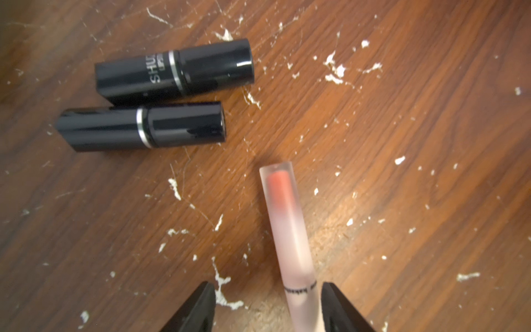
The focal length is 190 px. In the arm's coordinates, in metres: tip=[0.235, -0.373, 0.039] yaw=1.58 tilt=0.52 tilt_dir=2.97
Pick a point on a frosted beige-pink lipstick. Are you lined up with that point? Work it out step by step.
Frosted beige-pink lipstick: at (290, 239)
Spot straight below the gripper: (262, 270)
Gap right in the picture ≈ 0.013 m
Gap up in the picture ≈ 0.022 m
Picture right, in the arm's axes = (cos(yaw), sin(yaw)) = (cos(1.58), sin(1.58)) = (-0.009, 1.000)
Picture up, in the arm's axes = (-sin(yaw), cos(yaw)) = (-1.000, -0.009)
Move = gap right × picture right + gap up × picture up = 0.013 × (-0.009, 1.000) + 0.022 × (-1.000, -0.009) = (-0.022, 0.013) m
Target = tip + move = (0.235, -0.373) + (-0.022, 0.013) = (0.213, -0.360) m
Distance to move = √((-0.022)² + 0.013²) = 0.026 m
Lined up (within 0.02 m)? 0.026 ≥ 0.02, so no
